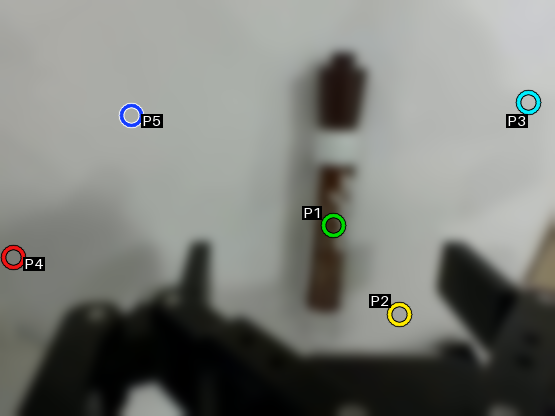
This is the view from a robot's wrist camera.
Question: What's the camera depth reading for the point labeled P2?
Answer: 211 mm

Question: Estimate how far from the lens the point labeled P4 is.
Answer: 187 mm

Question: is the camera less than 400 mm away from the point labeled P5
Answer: yes

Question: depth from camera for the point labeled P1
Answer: 175 mm

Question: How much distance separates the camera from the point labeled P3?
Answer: 184 mm

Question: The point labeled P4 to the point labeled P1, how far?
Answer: 146 mm

